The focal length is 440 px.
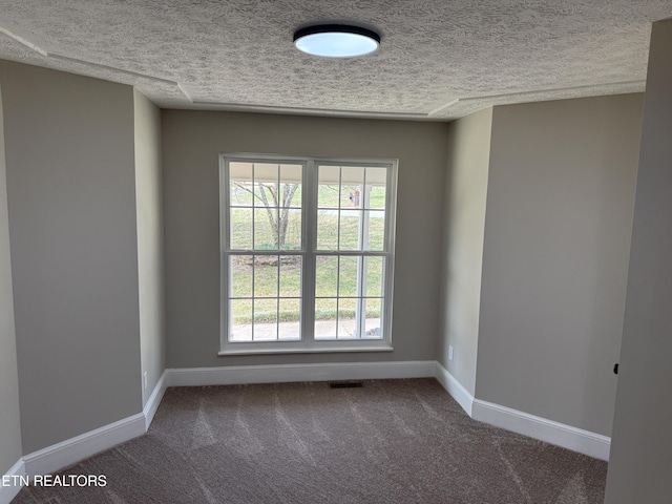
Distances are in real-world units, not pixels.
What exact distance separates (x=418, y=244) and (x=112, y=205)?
2611 millimetres

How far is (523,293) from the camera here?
3260 millimetres

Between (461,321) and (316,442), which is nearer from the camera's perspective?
(316,442)

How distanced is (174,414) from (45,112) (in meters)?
2.32

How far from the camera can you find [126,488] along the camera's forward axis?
103 inches

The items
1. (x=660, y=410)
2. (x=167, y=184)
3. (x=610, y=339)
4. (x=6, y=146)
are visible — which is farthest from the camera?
(x=167, y=184)

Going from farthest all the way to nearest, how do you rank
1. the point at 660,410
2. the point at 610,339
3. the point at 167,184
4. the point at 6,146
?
1. the point at 167,184
2. the point at 610,339
3. the point at 6,146
4. the point at 660,410

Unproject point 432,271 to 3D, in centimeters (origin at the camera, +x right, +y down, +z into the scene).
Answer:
(92, 19, 425)

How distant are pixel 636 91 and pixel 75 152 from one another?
3472mm

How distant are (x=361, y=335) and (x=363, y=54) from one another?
9.34 feet

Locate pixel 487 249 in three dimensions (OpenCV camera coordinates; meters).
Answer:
(1.16, -0.02, 3.39)

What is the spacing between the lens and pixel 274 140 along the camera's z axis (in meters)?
3.87

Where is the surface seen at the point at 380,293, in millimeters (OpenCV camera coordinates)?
(436, 405, 4320)

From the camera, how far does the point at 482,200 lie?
3418 mm

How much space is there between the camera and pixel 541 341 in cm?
321

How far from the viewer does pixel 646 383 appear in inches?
73.7

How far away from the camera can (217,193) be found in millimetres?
3859

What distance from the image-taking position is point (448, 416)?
3568 mm

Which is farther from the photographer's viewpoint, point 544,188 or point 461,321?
point 461,321

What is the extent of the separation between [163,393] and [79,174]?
202 cm

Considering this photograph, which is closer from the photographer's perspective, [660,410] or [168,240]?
[660,410]

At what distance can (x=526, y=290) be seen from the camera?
3.24 m

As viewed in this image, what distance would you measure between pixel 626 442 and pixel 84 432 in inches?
121
